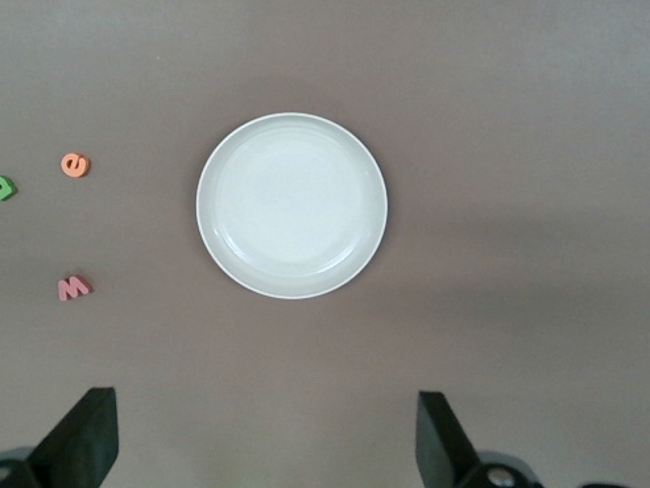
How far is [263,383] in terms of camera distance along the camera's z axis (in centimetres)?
61.4

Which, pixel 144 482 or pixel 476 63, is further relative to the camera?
pixel 144 482

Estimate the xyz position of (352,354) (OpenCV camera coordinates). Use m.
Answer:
(0.032, 0.128, 0.605)

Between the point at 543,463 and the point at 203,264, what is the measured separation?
48.3 cm

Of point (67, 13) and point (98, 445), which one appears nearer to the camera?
point (98, 445)

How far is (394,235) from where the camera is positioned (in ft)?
1.85

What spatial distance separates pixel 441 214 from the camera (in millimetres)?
558

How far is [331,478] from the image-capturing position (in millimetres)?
655

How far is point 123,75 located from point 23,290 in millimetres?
275

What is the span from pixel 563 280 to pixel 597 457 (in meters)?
0.24

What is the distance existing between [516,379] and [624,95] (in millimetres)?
336

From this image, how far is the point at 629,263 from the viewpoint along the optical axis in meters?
0.58

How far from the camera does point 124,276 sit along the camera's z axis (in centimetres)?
57.2

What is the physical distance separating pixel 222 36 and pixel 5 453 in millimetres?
576

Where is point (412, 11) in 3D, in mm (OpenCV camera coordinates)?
(86, -231, 497)

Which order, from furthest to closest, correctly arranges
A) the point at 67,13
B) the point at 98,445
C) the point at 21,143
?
the point at 21,143 > the point at 67,13 > the point at 98,445

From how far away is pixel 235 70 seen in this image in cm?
51.0

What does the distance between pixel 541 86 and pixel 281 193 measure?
29.0 cm

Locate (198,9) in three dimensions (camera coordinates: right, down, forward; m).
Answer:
(-0.126, -0.234, 0.492)

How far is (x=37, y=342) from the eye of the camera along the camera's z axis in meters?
0.59

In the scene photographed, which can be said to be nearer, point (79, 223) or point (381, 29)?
point (381, 29)

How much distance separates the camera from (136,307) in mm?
584

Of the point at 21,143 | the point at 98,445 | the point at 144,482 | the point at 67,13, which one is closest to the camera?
the point at 98,445
